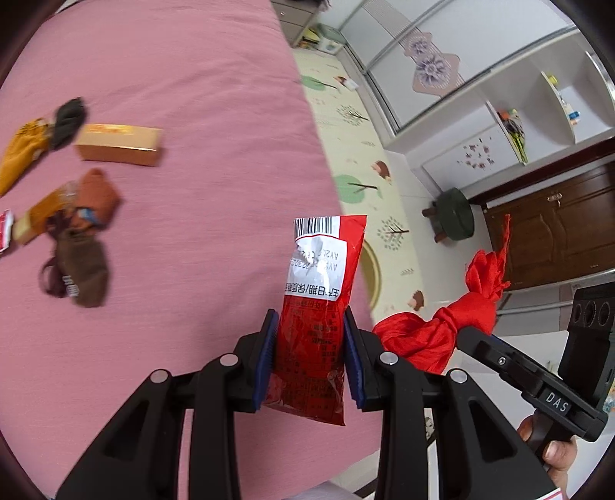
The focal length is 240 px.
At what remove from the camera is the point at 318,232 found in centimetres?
10.2

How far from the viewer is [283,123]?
0.339 meters

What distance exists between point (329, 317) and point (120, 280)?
231 millimetres

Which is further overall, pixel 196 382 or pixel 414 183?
pixel 414 183

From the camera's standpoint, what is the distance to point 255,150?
0.997 feet

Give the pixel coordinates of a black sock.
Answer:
[69,119]

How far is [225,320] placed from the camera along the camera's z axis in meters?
0.243

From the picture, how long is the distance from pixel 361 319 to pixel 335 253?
0.846 ft

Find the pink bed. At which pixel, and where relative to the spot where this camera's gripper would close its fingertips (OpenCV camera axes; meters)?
(192,96), offset (-0.179, -0.281, 0.137)

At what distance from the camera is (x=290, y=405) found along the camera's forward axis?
0.090 m

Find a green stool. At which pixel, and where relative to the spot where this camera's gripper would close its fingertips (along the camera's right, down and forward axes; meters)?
(454,215), offset (0.829, -0.272, 1.029)

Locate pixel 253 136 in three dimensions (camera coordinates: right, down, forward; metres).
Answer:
(-0.081, -0.177, 0.307)

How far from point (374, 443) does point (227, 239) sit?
394mm

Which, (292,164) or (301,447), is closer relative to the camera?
(301,447)

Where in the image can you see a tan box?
[119,144]

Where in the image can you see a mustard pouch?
(21, 152)

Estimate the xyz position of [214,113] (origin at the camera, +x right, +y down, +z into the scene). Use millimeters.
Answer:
(-140, -212, 282)

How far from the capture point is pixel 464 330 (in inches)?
5.09

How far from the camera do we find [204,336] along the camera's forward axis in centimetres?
22.7

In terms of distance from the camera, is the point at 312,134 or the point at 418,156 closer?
the point at 312,134

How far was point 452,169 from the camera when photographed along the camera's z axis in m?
1.203

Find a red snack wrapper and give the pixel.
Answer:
[319,308]

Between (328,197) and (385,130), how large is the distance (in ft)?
3.948
